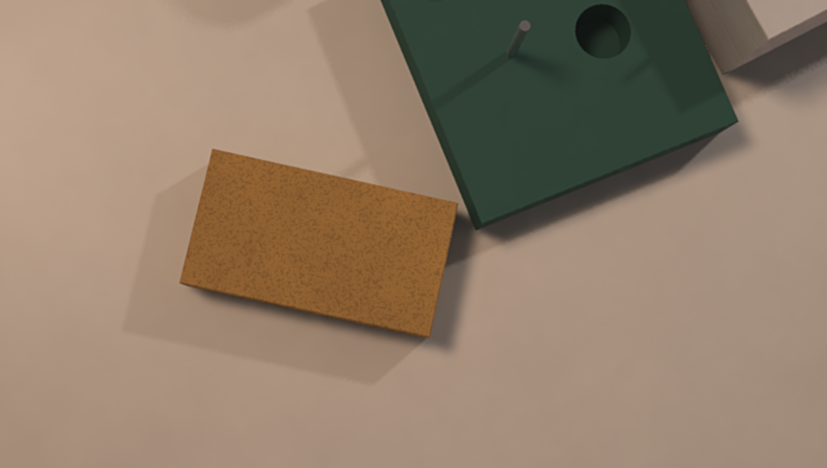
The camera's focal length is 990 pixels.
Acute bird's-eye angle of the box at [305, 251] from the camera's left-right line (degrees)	12
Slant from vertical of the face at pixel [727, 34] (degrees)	0
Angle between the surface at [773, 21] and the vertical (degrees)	90
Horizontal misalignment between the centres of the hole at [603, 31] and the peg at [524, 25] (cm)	5
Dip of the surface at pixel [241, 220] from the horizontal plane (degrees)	0
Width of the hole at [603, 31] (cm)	3
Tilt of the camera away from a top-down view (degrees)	7
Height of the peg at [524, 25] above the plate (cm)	5
